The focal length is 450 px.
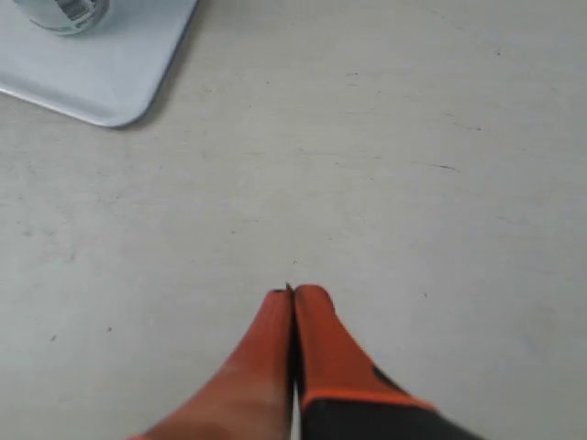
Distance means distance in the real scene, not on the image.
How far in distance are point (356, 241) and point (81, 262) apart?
195 mm

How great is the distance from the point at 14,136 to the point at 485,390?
15.03 inches

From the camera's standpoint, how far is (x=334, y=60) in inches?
13.89

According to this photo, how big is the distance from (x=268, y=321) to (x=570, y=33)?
1.293 feet

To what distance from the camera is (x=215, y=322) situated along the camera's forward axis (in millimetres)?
312

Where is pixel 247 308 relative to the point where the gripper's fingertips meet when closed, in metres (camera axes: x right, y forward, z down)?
(-0.033, 0.194, 0.040)

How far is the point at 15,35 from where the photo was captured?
0.359 m

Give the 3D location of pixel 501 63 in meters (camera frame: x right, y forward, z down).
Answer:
(0.166, 0.362, -0.110)

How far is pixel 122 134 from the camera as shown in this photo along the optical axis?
1.122ft

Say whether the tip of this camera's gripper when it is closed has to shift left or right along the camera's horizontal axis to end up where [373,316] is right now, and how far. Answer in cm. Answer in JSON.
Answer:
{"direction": "right", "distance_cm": 5.5}

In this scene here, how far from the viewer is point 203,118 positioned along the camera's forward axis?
0.344 meters

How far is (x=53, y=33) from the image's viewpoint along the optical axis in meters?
0.358

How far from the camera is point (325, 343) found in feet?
0.286

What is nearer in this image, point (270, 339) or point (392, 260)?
point (270, 339)

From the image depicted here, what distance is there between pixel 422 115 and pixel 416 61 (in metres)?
0.045

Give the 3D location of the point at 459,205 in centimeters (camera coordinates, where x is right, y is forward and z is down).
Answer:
(12.1, 32.8, 0.2)

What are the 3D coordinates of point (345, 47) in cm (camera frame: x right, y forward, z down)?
(4.1, 35.5, -12.2)

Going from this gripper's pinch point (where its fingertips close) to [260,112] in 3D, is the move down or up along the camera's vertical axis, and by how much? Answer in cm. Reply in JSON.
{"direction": "up", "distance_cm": 10.3}

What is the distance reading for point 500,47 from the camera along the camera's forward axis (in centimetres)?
36.6

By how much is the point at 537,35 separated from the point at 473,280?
0.210 m

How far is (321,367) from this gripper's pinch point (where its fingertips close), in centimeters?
4.1

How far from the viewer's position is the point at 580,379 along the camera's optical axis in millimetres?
303

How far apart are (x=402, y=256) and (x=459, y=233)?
0.145 ft

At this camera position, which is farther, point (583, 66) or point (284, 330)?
point (583, 66)
